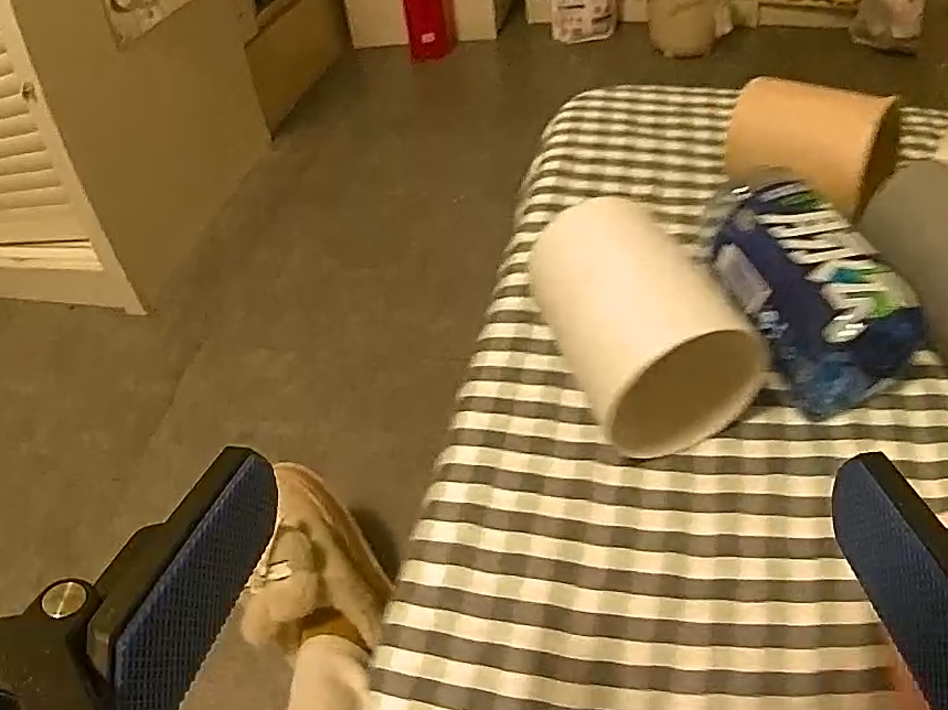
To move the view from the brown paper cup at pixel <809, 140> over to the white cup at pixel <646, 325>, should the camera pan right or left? left
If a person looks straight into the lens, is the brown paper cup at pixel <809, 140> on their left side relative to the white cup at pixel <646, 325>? yes
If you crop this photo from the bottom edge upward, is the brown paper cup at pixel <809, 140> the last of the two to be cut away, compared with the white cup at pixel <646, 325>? yes
